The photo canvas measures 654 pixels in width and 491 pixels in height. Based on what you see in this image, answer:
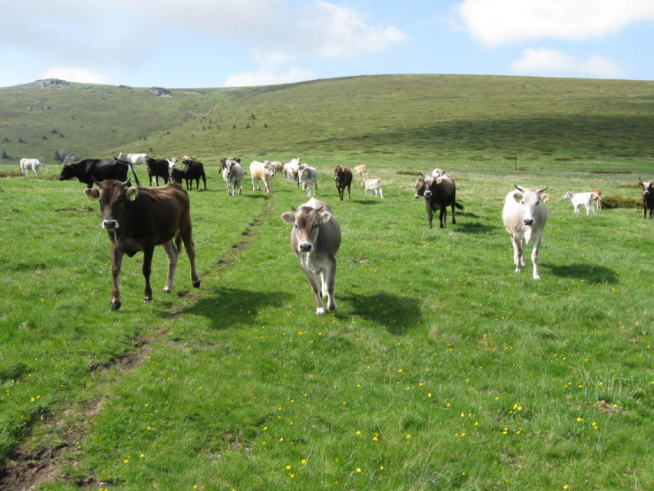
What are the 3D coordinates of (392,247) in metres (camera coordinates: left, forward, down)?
(-2.45, 16.90, 0.07)

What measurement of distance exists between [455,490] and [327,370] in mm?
3190

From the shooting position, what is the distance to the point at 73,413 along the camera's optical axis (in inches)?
239

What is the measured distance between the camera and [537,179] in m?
46.9

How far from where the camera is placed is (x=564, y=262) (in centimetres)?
1491

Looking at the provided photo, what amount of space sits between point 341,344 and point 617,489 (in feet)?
15.9

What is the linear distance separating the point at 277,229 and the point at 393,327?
37.5 feet

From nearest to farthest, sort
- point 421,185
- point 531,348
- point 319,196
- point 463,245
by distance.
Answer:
point 531,348 < point 463,245 < point 421,185 < point 319,196

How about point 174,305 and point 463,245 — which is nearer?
point 174,305

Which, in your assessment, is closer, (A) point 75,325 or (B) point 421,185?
(A) point 75,325

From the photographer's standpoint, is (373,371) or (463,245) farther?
(463,245)

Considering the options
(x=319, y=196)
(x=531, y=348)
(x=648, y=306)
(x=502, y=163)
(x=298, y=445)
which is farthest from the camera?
(x=502, y=163)

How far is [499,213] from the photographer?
24536 millimetres

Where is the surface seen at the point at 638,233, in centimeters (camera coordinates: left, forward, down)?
(-1382, 1984, -53)

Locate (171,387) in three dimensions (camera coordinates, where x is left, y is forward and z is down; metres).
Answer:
(2.33, 6.75, 2.11)

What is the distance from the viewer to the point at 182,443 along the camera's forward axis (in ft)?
18.3

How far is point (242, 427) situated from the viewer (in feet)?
19.6

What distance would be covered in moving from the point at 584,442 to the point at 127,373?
6.63 meters

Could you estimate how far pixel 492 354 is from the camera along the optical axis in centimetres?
830

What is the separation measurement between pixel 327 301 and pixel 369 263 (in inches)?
176

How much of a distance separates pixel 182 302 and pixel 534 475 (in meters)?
8.28

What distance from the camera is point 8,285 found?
33.4 ft

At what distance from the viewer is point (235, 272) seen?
44.2 feet
